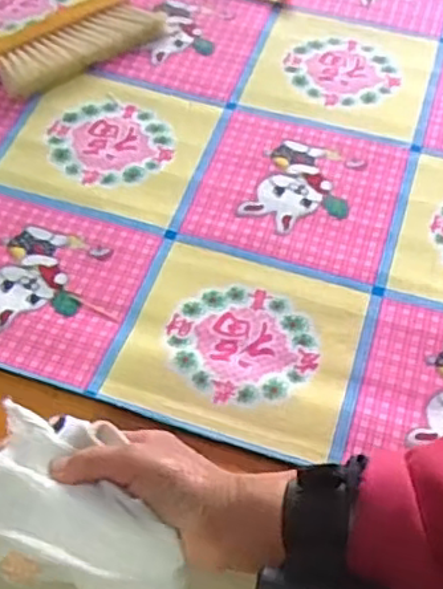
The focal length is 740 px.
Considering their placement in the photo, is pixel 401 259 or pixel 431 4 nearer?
pixel 401 259

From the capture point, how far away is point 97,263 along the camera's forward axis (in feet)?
2.480

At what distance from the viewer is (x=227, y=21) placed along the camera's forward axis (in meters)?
0.993

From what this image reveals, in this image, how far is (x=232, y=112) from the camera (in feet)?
2.949

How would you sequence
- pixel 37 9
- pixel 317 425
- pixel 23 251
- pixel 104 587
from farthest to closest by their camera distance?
pixel 37 9 > pixel 23 251 > pixel 317 425 > pixel 104 587

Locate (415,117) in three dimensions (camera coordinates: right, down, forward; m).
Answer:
(0.231, -0.208, 0.920)

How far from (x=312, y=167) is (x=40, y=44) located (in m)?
0.353

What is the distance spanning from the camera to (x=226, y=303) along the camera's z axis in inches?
29.14

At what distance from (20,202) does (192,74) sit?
282mm

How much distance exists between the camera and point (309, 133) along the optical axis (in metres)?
0.890

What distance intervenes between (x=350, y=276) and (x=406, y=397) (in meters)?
0.149

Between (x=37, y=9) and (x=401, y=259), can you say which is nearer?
(x=401, y=259)

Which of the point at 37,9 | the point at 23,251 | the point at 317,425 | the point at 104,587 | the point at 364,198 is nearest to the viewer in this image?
the point at 104,587

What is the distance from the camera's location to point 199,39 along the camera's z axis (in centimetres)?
97.5

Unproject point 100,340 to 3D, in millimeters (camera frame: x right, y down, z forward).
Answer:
(-114, 43, 696)

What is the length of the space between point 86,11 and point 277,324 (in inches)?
18.84

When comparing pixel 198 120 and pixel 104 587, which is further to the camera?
pixel 198 120

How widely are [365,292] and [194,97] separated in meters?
0.333

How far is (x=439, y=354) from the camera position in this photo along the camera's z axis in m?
0.713

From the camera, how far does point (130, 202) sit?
0.807m

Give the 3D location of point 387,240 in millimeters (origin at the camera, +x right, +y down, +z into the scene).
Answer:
(175, -55, 797)

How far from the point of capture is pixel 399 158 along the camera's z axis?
87.0cm

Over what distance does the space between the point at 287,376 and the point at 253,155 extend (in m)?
0.291
